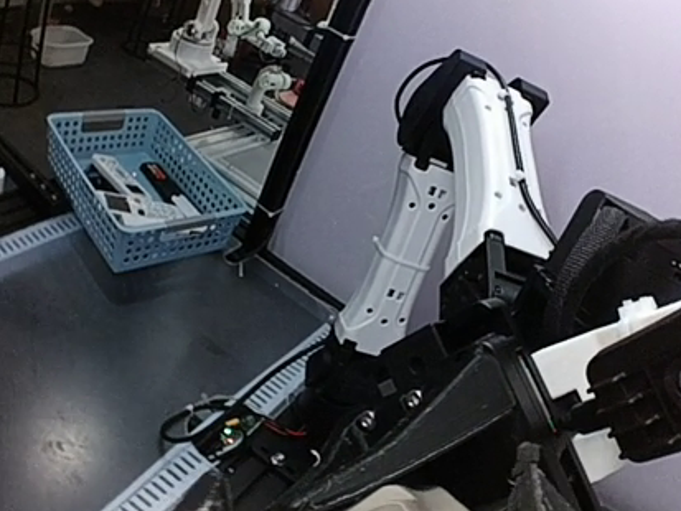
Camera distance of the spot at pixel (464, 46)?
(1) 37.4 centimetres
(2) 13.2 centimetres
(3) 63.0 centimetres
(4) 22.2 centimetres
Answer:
3
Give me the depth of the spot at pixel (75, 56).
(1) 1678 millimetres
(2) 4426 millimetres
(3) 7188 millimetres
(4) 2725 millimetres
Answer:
4
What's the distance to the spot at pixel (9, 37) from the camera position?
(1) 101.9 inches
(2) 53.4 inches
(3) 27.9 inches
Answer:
1
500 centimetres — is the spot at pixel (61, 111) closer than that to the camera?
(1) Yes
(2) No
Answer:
1
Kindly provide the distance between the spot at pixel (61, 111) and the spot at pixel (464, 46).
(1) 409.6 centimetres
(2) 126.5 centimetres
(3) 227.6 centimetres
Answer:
3
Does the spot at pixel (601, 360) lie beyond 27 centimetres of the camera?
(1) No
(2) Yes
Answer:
1
